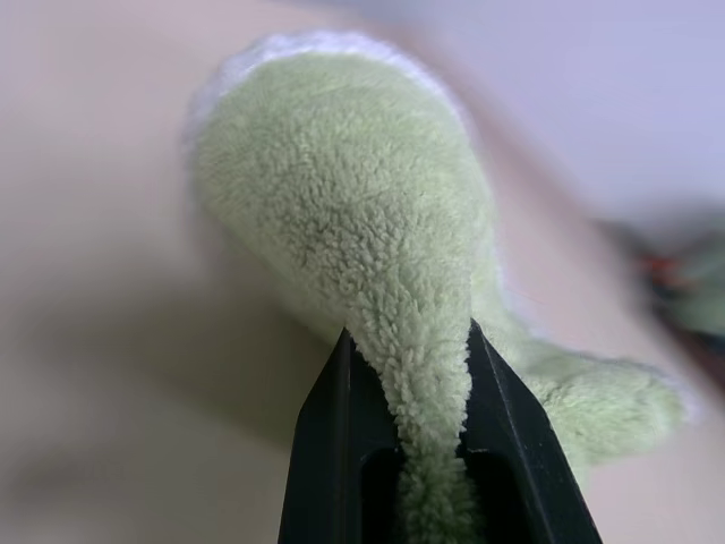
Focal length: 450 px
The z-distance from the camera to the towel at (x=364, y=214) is 2.7 in.
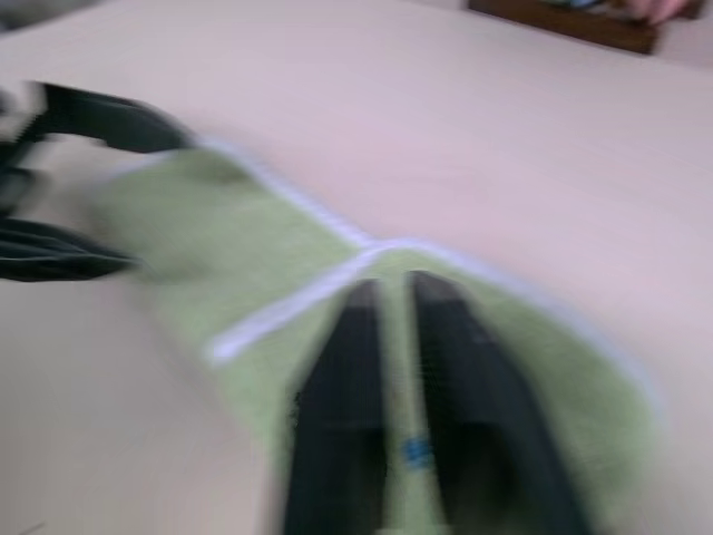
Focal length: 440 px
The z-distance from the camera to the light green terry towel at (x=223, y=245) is 9.9 in.
